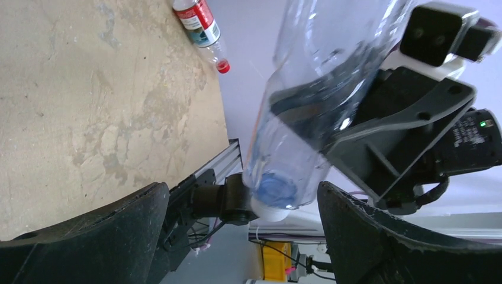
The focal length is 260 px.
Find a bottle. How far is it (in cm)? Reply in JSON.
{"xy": [192, 11], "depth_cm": 47.5}
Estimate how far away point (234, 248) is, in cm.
69.0
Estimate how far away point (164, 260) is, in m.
0.407
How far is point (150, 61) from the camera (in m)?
0.424
